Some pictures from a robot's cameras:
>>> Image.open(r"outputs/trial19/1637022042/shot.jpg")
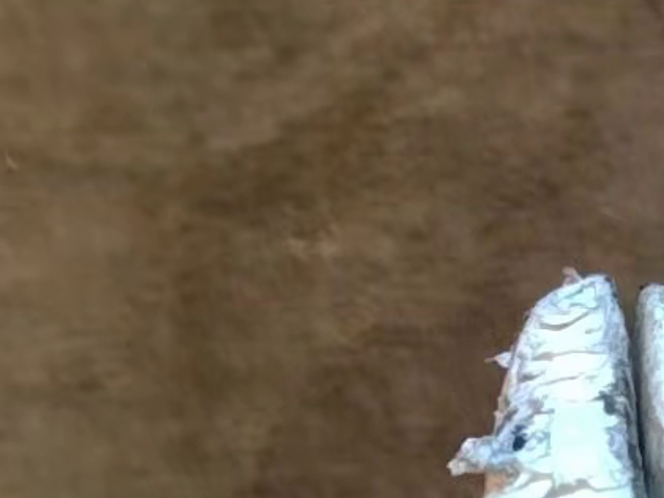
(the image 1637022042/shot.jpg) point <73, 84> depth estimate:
74.3 cm
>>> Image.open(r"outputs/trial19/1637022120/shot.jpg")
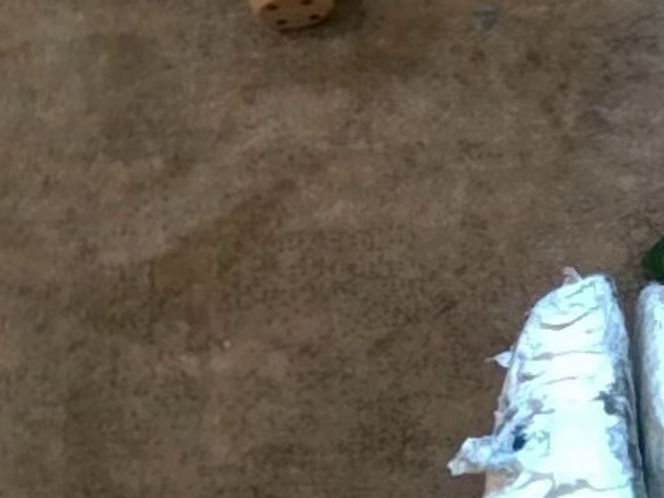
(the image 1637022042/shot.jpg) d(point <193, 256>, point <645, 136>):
30.6 cm
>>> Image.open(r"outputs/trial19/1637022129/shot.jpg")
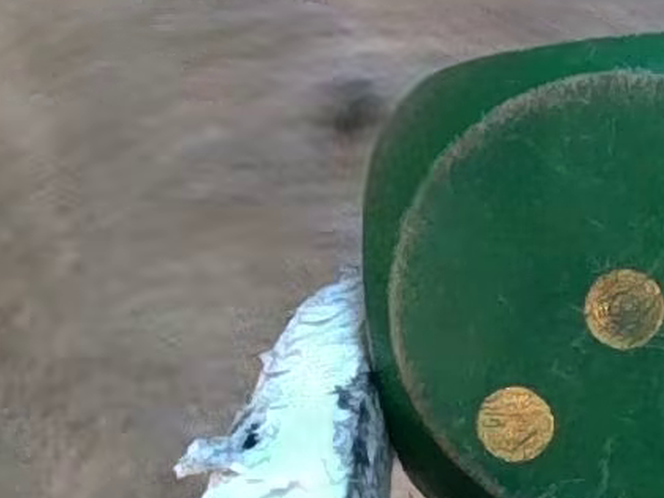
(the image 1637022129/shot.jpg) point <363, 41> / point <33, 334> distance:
12.5 cm
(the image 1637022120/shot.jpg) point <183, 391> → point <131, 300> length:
7.0 cm
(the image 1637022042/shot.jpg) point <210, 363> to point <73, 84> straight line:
21.2 cm
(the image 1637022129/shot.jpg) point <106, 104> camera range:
27.0 cm
